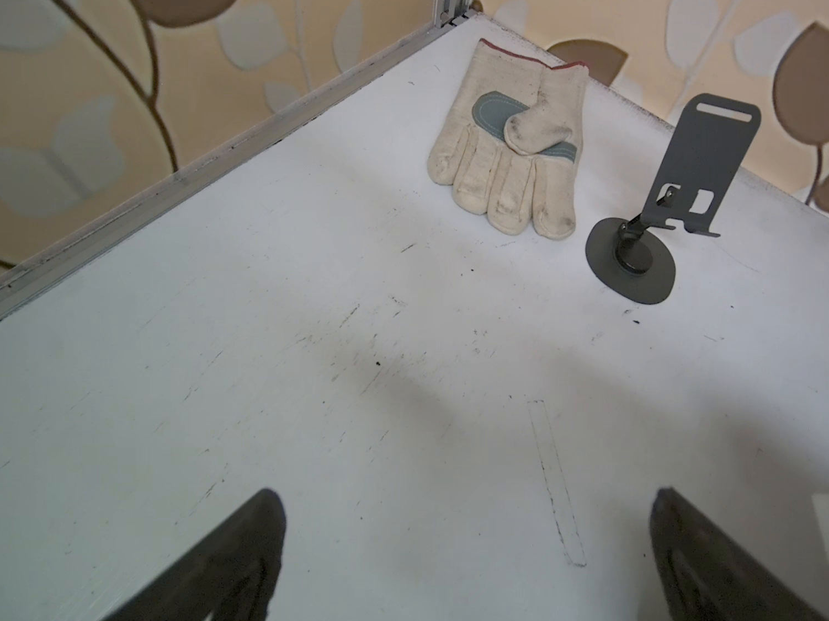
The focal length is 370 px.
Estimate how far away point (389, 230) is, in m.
0.29
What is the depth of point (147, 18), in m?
0.25
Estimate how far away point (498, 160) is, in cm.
33.2
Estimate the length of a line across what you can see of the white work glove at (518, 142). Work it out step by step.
Physical size ≈ 13.0 cm
Edge pixels: (444, 124), (578, 157)
Size in pixels = √((578 − 444)² + (157 − 124)²) = 138 px
